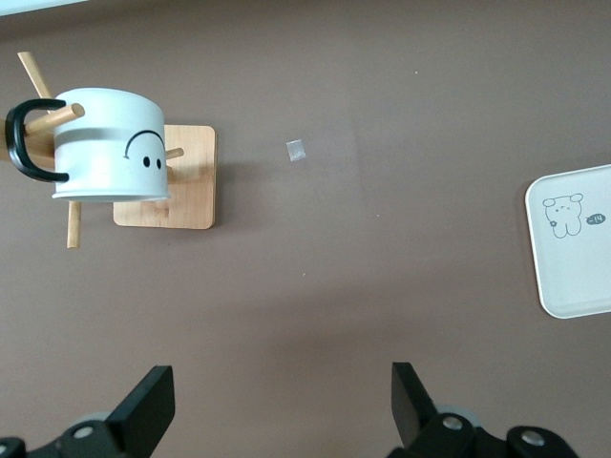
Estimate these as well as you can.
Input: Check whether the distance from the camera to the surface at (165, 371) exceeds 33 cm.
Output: nope
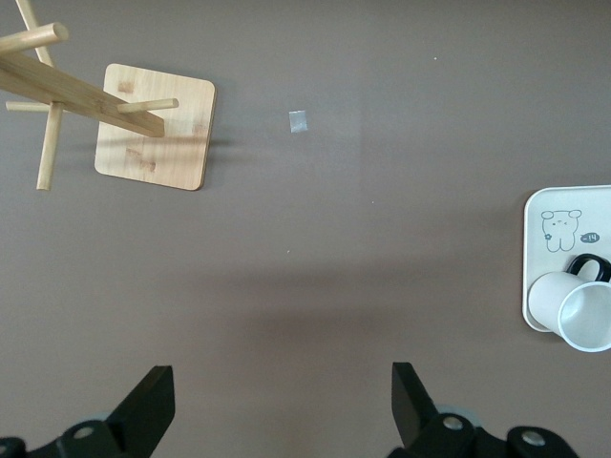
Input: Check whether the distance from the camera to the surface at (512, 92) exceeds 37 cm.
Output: yep
